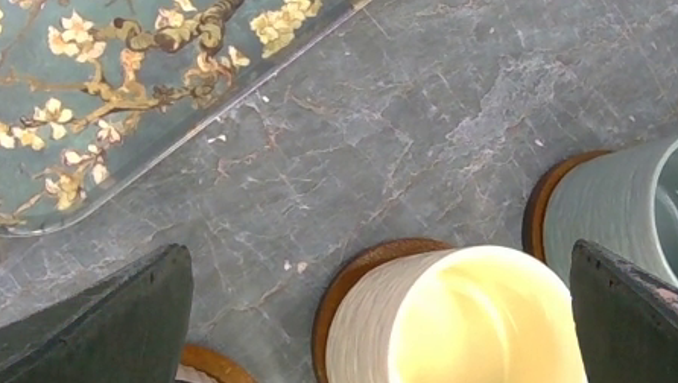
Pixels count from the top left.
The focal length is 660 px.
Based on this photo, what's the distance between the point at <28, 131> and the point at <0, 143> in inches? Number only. 0.5
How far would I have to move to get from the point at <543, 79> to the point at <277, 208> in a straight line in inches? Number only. 7.3
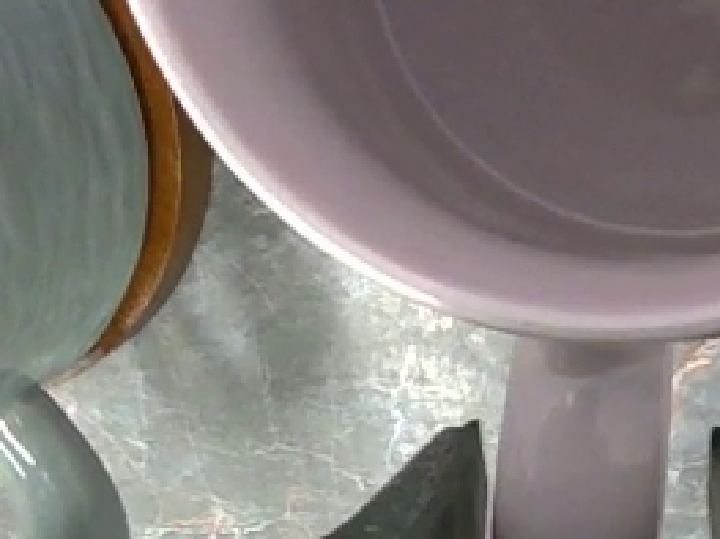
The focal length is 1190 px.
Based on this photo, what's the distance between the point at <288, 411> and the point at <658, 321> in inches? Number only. 5.5
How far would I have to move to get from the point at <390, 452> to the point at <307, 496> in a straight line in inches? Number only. 0.8
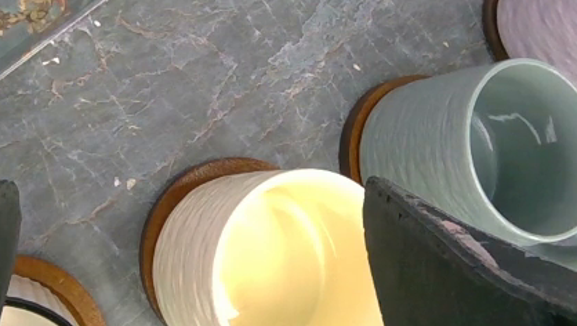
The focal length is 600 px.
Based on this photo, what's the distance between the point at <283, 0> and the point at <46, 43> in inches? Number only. 5.8
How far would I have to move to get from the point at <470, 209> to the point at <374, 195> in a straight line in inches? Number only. 6.8
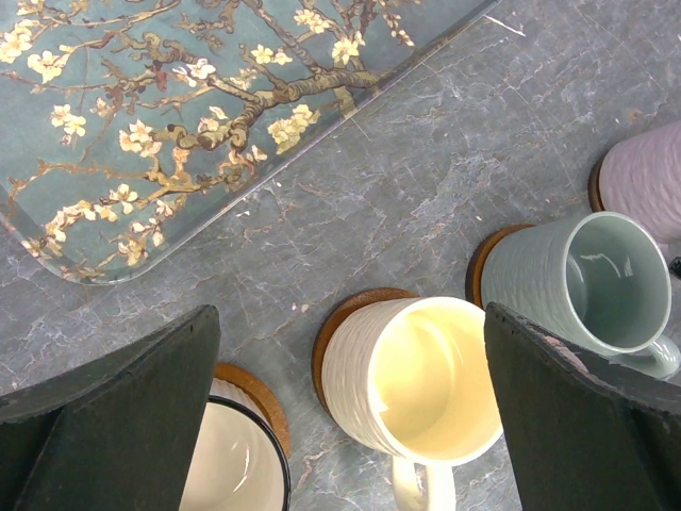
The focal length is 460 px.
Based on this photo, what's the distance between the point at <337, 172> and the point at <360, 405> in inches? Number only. 6.9
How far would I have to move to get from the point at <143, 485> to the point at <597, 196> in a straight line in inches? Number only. 16.8
